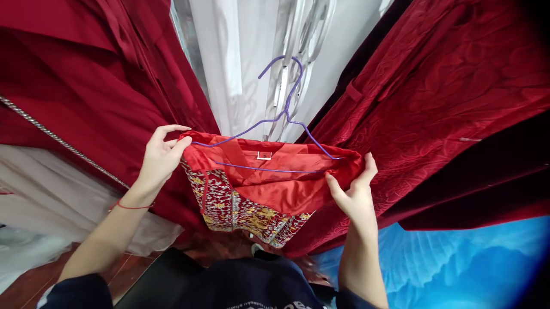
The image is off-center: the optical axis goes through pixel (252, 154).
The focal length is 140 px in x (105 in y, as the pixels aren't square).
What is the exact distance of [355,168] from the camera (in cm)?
25.5

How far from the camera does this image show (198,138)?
27.9 centimetres

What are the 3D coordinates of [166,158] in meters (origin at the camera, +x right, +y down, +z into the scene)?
(-0.135, 0.008, 0.213)

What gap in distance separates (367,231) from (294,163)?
0.186 m

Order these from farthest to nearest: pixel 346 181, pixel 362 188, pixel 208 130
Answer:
pixel 208 130 > pixel 346 181 > pixel 362 188

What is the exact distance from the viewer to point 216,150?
29.1 cm

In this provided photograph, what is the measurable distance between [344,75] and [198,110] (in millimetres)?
455

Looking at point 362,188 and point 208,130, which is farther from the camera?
point 208,130

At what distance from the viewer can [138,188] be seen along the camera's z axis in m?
0.200

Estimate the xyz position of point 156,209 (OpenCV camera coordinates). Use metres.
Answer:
(-0.426, 0.321, 0.599)

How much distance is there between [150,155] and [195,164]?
0.220 feet

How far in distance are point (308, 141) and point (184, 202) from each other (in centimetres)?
63.6

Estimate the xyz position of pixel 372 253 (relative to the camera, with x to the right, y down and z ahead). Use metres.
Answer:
(0.191, 0.207, 0.215)

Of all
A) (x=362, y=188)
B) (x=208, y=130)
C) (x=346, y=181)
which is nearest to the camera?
(x=362, y=188)

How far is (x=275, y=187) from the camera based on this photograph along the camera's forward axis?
34.3cm

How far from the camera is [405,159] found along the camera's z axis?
234 millimetres

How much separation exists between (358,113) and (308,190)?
237 millimetres

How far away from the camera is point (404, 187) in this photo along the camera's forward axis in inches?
10.02

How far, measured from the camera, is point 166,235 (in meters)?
0.719

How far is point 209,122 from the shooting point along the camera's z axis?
0.516m

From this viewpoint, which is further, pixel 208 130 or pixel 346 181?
pixel 208 130

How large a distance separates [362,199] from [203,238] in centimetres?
140.2
